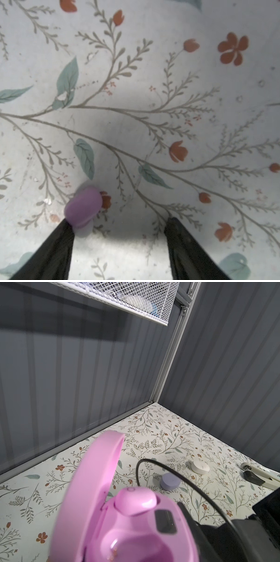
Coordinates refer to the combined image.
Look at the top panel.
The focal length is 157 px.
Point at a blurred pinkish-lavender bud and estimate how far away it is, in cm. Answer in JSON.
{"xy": [83, 207], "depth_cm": 8.6}
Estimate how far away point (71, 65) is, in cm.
8.6
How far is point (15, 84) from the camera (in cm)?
8.8
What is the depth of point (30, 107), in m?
0.089
